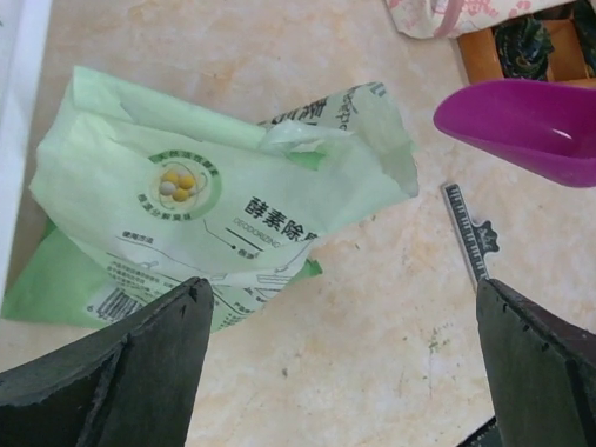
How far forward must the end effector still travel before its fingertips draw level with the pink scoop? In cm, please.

14.5cm

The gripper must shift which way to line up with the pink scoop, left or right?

Right

